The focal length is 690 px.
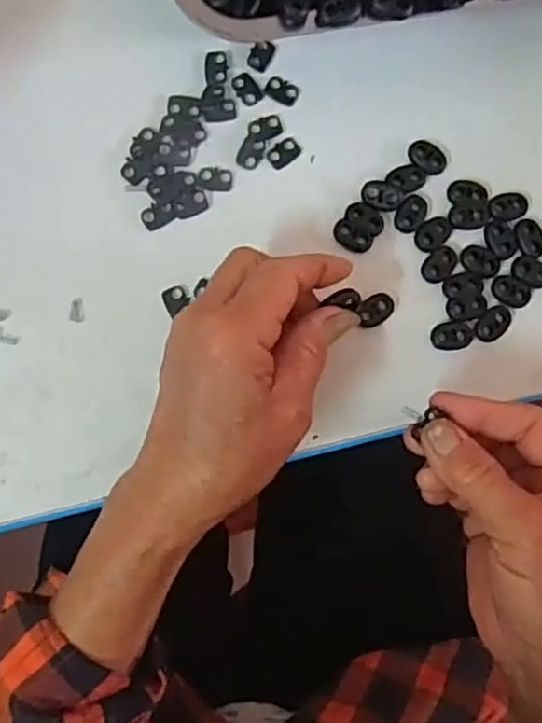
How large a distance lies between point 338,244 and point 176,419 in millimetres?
138

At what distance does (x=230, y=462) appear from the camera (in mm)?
276

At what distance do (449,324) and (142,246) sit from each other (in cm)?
16.6

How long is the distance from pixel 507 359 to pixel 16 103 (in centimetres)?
29.3

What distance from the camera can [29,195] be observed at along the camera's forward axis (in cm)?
35.4

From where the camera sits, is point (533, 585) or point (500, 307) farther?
point (500, 307)

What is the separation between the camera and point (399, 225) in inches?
14.50

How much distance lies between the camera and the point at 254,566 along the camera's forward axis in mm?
523

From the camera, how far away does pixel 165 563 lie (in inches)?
11.24

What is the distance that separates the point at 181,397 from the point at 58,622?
106mm

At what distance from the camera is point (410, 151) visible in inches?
14.71

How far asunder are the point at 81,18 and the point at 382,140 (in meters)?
0.17

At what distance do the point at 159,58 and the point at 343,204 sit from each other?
12.7cm

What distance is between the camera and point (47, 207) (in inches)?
13.98

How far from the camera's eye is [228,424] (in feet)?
0.90

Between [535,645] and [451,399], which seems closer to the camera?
[535,645]

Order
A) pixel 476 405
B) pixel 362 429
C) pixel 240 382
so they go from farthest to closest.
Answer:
1. pixel 362 429
2. pixel 476 405
3. pixel 240 382

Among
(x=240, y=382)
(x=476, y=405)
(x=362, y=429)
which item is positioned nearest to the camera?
(x=240, y=382)

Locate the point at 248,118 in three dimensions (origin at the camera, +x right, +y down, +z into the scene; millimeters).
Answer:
(-12, -131, 369)

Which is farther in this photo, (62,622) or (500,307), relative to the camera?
(500,307)

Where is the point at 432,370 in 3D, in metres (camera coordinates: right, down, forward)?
(0.085, 0.005, 0.366)

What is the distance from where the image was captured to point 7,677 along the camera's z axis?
281mm

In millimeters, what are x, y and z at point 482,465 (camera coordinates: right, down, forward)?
(90, 44, 297)
